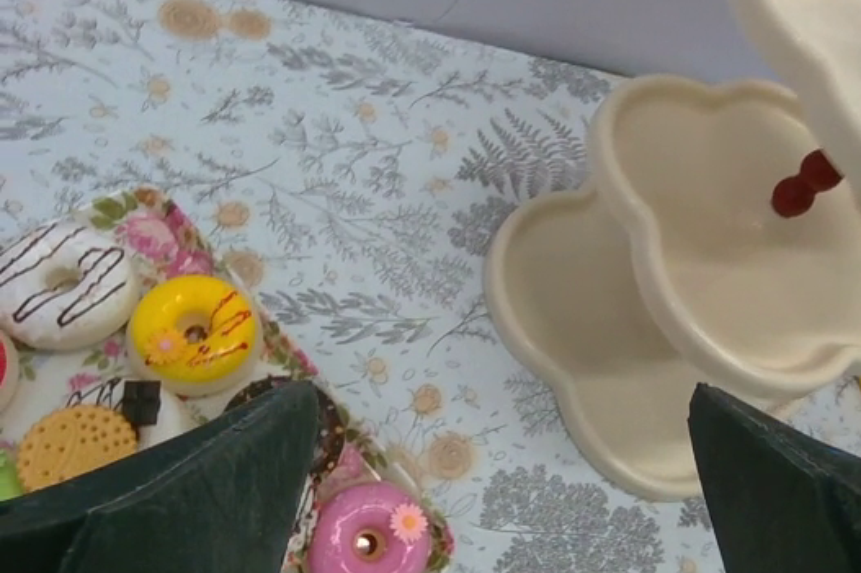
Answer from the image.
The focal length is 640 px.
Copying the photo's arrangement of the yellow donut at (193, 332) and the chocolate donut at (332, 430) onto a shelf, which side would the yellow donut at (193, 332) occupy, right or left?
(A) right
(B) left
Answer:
B
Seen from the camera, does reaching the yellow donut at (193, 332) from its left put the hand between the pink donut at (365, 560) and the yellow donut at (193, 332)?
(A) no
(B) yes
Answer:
A
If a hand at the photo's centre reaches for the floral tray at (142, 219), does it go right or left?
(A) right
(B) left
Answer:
B
